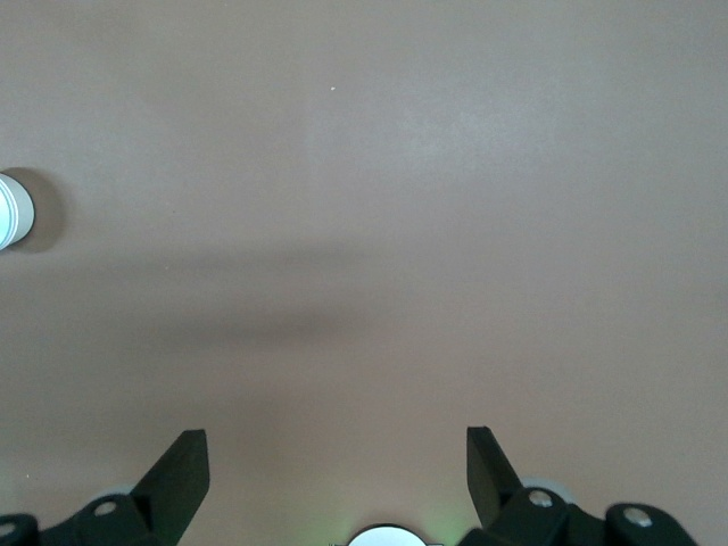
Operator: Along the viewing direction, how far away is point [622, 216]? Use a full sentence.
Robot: The distance between the lens and point [622, 216] is 59.9 cm.
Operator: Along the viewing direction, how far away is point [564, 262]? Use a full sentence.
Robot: The distance between the lens and point [564, 262] is 61.6 cm.
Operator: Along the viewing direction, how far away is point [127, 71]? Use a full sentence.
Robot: The distance between the lens and point [127, 71] is 58.5 cm.
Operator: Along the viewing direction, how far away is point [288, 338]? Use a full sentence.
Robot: The distance between the lens and point [288, 338] is 65.6 cm.
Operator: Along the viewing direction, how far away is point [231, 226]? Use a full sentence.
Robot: The distance between the lens and point [231, 226] is 62.4 cm.
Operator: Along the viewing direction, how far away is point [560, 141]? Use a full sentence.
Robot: The distance between the lens and point [560, 141] is 58.3 cm.
